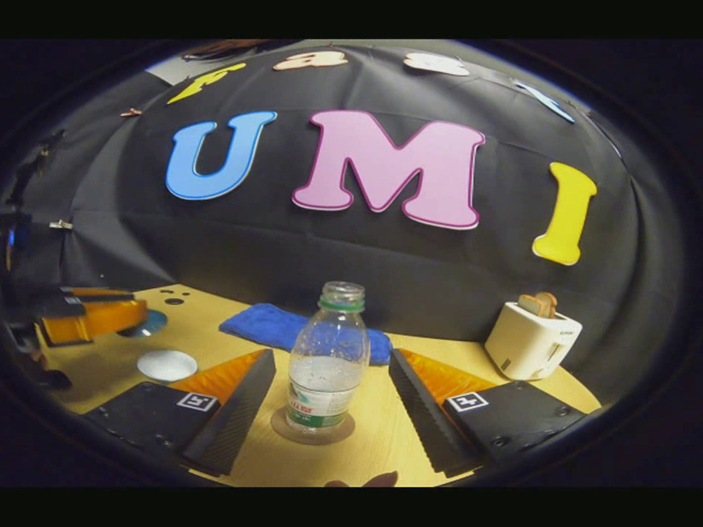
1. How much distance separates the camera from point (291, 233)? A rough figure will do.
approximately 60 cm
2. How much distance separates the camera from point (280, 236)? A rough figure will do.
approximately 60 cm
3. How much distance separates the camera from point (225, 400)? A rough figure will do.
approximately 7 cm
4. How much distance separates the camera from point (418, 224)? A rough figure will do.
approximately 56 cm
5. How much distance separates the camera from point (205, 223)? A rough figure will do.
approximately 60 cm
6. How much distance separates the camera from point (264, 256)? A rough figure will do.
approximately 62 cm
